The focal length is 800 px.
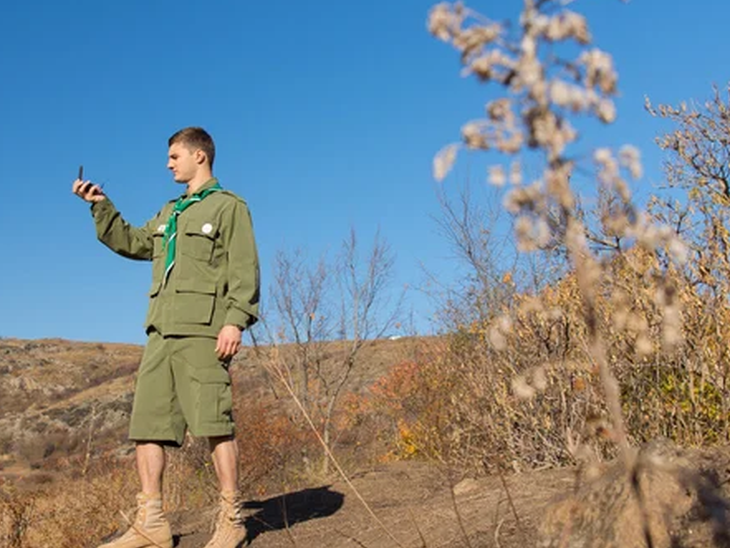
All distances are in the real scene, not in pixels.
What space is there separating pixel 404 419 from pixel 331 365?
2.13 metres

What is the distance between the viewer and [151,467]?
4.15m

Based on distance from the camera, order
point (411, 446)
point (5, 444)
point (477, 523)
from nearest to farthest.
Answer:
point (477, 523) → point (411, 446) → point (5, 444)

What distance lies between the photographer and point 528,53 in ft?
3.51

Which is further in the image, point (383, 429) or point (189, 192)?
point (383, 429)

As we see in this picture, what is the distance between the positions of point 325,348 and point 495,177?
11491 mm

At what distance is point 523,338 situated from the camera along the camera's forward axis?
6329mm

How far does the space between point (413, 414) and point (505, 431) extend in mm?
5850

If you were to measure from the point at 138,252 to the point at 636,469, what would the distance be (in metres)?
3.89

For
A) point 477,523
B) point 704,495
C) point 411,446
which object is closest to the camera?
point 704,495

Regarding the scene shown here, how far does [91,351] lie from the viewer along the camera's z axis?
54170mm

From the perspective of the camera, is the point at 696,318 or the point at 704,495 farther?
the point at 696,318

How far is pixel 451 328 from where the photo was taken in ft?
33.7

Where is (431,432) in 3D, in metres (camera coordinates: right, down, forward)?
(0.74, 1.77, 8.90)

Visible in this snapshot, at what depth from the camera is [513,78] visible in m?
1.10

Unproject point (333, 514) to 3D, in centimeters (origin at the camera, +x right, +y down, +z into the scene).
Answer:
(-20, 154, 511)

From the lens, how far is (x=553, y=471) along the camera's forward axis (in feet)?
16.6

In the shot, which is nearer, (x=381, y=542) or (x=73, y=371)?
(x=381, y=542)

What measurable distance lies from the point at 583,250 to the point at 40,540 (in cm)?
723

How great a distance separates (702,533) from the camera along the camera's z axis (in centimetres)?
185

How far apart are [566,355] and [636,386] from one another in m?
0.51

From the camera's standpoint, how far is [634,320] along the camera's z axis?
144 cm

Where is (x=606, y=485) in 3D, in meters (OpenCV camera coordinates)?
(0.63, 0.55, 2.09)
